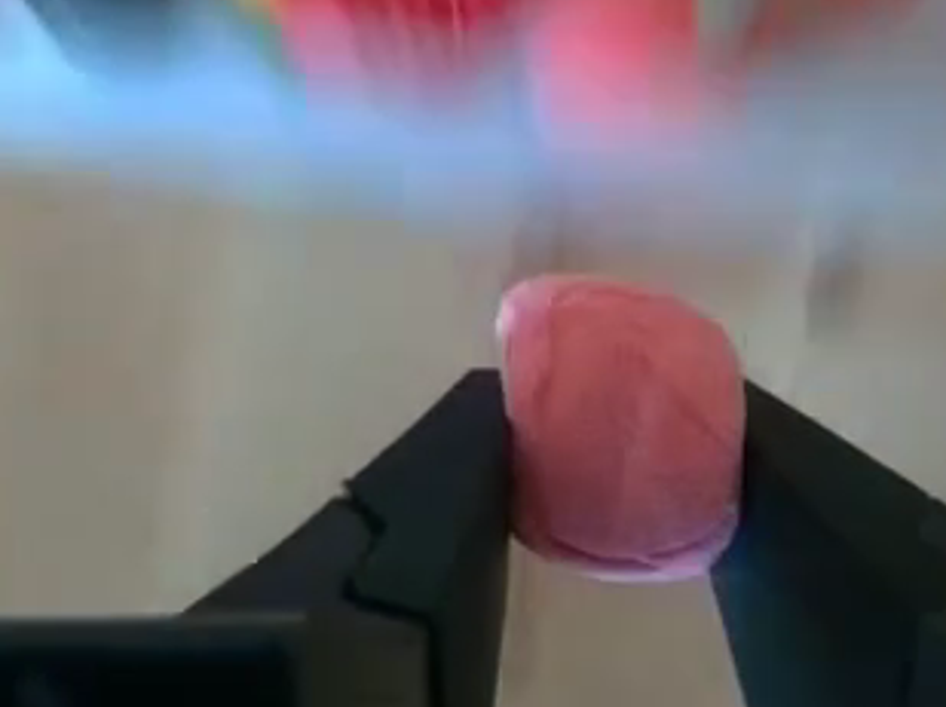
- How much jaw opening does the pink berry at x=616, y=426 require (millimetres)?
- approx. 21 millimetres
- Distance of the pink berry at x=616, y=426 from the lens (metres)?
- approx. 0.088 metres
